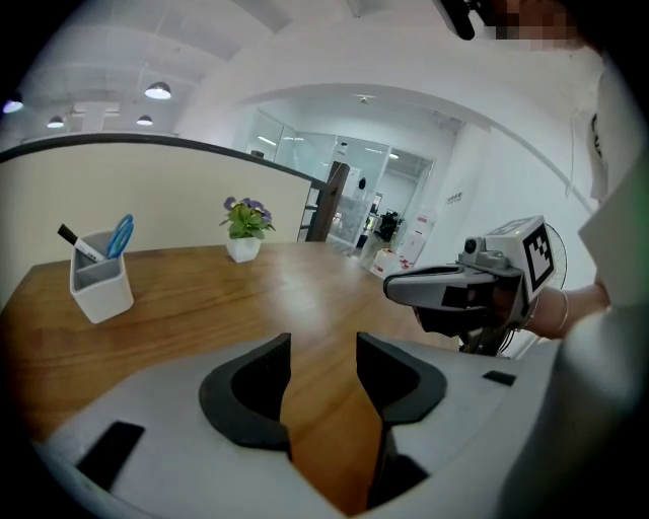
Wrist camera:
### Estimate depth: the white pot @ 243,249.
32.6 centimetres

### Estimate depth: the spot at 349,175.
320.8 centimetres

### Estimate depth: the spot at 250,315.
22.5 centimetres

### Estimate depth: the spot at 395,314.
34.3 centimetres

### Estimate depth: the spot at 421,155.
243.5 centimetres

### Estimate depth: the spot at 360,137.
277.1 centimetres

